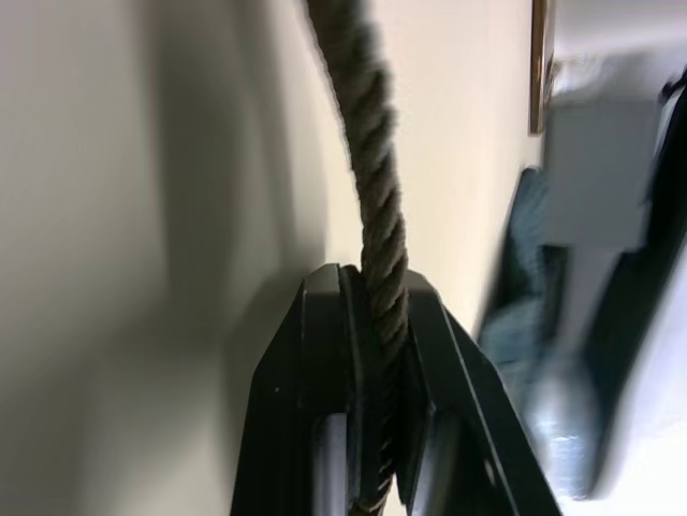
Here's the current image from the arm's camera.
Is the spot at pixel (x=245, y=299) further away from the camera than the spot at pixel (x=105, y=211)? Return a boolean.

True

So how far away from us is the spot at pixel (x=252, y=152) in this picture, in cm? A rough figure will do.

8 centimetres.

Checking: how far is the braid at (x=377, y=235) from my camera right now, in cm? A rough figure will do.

7 centimetres.

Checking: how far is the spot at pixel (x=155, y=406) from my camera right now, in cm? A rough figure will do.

7 centimetres.

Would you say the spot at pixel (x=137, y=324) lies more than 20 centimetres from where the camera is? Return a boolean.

False

